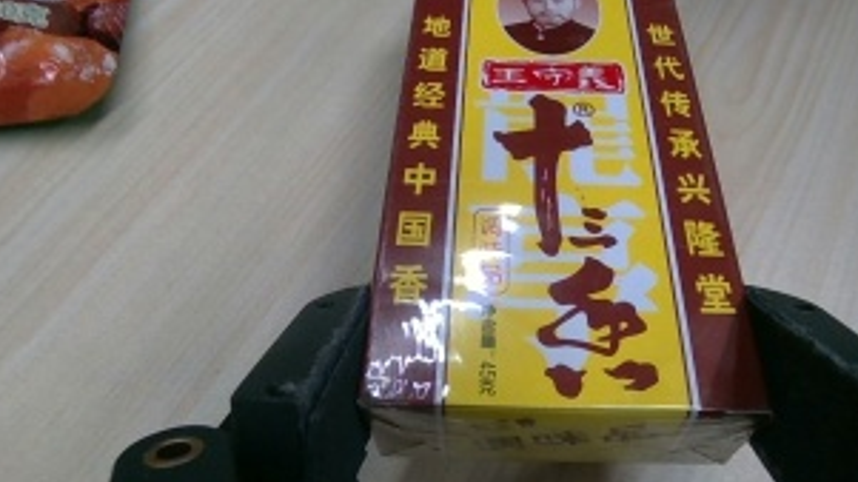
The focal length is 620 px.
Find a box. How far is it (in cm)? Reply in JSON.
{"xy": [562, 192], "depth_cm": 9.1}
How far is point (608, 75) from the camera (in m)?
0.106
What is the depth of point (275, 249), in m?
0.142
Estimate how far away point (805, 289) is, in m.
0.152
